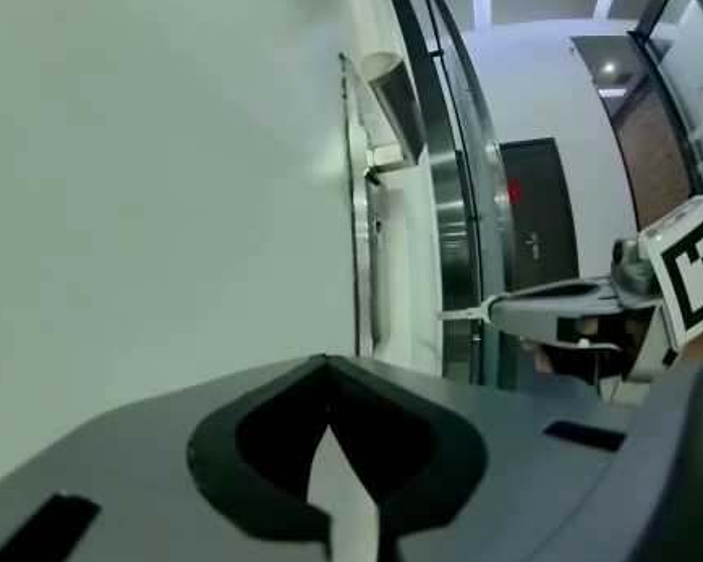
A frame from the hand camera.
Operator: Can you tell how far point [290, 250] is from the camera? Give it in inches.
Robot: 5.3
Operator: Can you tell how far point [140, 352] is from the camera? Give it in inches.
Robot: 2.4
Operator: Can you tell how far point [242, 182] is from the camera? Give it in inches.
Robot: 3.9
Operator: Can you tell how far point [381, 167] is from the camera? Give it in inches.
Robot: 8.8
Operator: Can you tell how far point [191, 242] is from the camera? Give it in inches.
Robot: 3.1
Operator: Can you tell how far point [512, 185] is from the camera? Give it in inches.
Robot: 100.9
